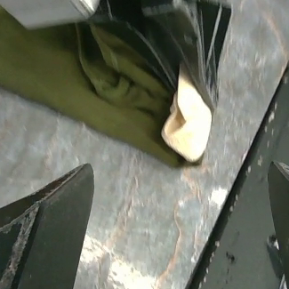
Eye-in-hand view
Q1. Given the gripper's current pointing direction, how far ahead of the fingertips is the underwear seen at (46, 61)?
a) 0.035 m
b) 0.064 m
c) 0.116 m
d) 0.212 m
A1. c

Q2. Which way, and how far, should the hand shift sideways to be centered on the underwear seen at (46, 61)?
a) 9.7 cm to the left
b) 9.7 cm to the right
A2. a

